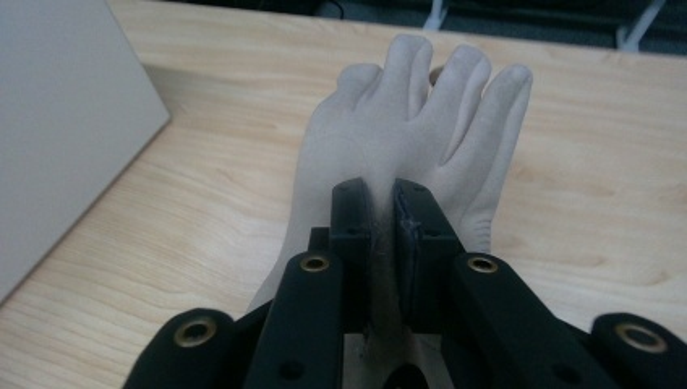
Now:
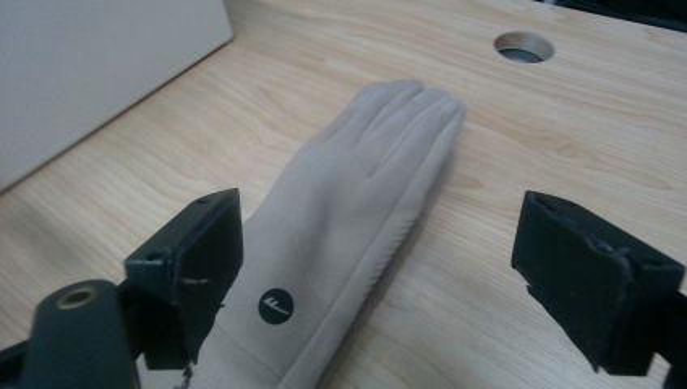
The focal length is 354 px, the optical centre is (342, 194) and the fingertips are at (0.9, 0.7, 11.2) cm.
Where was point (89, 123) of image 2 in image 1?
[31, 258]
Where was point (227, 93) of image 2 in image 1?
[183, 183]
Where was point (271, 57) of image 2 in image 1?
[218, 133]
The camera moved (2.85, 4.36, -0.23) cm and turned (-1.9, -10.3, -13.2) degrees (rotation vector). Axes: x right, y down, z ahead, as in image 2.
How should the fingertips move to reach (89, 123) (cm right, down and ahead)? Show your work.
Match in image 1: (31, 258)
Lens distortion: small
With the camera's turn undone = (31, 258) rotated by (1.9, 10.3, 13.2) degrees = (125, 182)
Parallax in y = 182 − 123 = 59 px
Pixels from centre = 182 − 194 = -12 px
Depth = (focal length × move down − pixels from centre × move ahead) / parallax = (354 × 4.36 − (-12) × (-0.23)) / 59 = (1543.44 − 2.76) / 59 = 1540.68 / 59 = 26.1 cm
Right of the camera ≈ -18.9 cm
Down from the camera ≈ -5.2 cm
From the fingertips = (right, down, depth) − fingertips = (-18.9, -5.2, 26.1) − (0.9, 0.7, 11.2) = (-19.8, -5.9, 14.9) cm
Between the fingers? no
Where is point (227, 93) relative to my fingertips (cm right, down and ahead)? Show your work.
Match in image 1: (183, 183)
Lens distortion: small
With the camera's turn undone = (183, 183) rotated by (1.9, 10.3, 13.2) degrees = (261, 145)
Parallax in y = 145 − 93 = 52 px
Pixels from centre = 145 − 194 = -49 px
Depth = (focal length × move down − pixels from centre × move ahead) / parallax = (354 × 4.36 − (-49) × (-0.23)) / 52 = (1543.44 − 11.27) / 52 = 1532.17 / 52 = 29.5 cm
Right of the camera = (x − centre x) × depth / focal length = (227 − 342) × 29.5 / 354 = -9.6 cm
Down from the camera = (y − centre y) × depth / focal length = (93 − 194) × 29.5 / 354 = -8.4 cm
From the fingertips = (right, down, depth) − fingertips = (-9.6, -8.4, 29.5) − (0.9, 0.7, 11.2) = (-10.5, -9.1, 18.3) cm
Between the fingers? no
